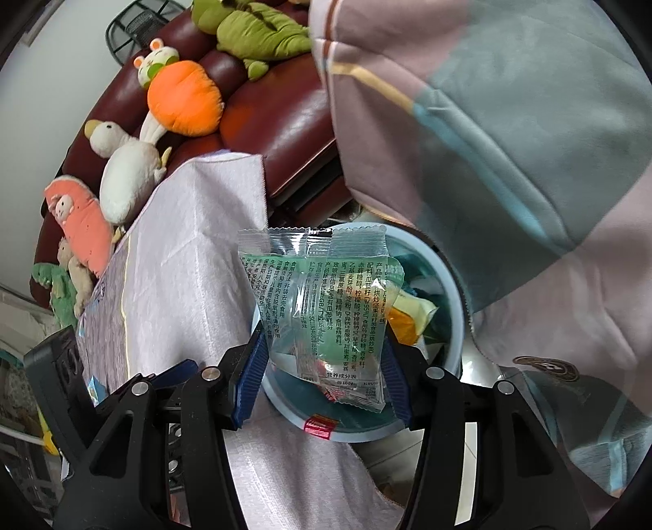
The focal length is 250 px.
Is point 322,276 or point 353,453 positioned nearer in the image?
point 322,276

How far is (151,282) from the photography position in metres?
0.340

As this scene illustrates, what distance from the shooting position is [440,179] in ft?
0.667

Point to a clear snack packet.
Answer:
[321,309]

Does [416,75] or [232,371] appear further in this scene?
[416,75]

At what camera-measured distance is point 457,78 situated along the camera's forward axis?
0.390 ft

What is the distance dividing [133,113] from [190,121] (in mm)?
332

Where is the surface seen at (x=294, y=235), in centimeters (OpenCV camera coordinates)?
(-1.2, -1.2, 10.8)

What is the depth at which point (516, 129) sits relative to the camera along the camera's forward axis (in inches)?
3.69

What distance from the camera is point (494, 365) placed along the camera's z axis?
1.554 feet

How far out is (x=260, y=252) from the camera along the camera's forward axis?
11.0 cm

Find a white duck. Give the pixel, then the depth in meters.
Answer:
[126,171], 0.525 meters

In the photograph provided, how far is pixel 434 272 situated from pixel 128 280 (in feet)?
1.772

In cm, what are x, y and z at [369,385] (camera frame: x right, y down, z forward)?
(2.2, 5.8, 10.7)

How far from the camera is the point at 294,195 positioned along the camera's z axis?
570 millimetres

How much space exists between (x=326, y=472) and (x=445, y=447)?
0.840ft

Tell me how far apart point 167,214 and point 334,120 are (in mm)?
332

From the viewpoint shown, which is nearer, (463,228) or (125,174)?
(463,228)

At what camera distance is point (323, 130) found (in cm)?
46.2
